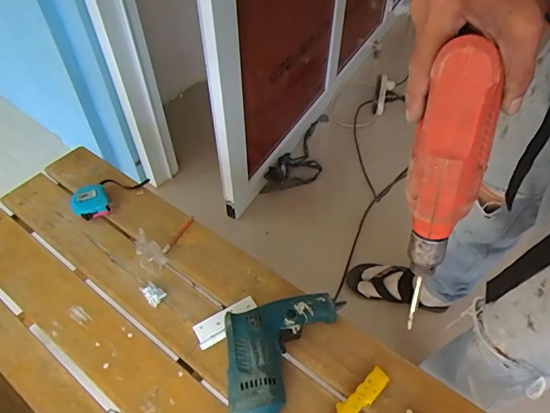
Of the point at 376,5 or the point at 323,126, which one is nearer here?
the point at 323,126

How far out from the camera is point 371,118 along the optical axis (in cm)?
160.2

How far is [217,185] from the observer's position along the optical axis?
5.014 feet

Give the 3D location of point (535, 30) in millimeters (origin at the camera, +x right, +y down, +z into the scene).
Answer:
(191, -130, 300)

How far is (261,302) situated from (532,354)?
0.384 metres

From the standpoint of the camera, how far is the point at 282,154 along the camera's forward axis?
1.420m

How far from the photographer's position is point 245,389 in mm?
516

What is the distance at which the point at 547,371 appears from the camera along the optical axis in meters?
0.540

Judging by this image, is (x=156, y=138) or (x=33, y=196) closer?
(x=33, y=196)

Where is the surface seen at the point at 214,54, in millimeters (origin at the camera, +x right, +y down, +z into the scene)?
(-131, -327, 883)

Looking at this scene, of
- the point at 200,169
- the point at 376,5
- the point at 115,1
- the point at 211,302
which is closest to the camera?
the point at 211,302

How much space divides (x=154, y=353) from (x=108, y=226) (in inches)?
10.84

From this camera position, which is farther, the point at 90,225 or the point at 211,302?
the point at 90,225

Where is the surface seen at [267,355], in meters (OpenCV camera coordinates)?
(-0.009, 0.200, 0.547)

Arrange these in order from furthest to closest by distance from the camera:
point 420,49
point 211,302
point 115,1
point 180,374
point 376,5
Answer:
point 376,5
point 115,1
point 211,302
point 180,374
point 420,49

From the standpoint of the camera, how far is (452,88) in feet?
1.012

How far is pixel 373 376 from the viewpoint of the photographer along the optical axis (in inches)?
22.18

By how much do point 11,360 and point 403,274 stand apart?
0.861 meters

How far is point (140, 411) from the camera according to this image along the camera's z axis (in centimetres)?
55.6

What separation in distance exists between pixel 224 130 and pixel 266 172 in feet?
1.141

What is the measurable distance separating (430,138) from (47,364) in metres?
0.603

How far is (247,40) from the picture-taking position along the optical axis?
0.979m

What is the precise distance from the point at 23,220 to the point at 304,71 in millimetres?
1051
